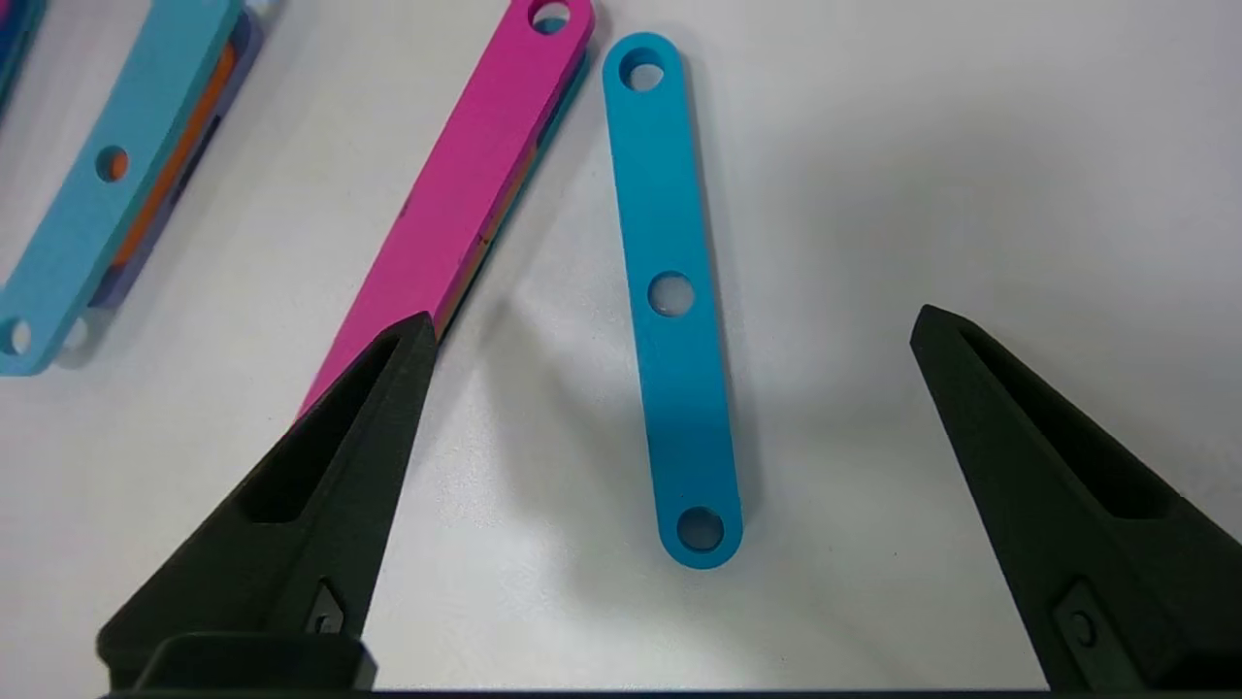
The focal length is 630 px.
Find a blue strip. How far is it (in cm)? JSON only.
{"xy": [648, 115], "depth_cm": 13.8}
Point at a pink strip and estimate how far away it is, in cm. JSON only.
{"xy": [524, 71], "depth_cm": 14.0}
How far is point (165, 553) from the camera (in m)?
0.16
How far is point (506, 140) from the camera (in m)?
0.14
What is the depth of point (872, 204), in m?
0.14
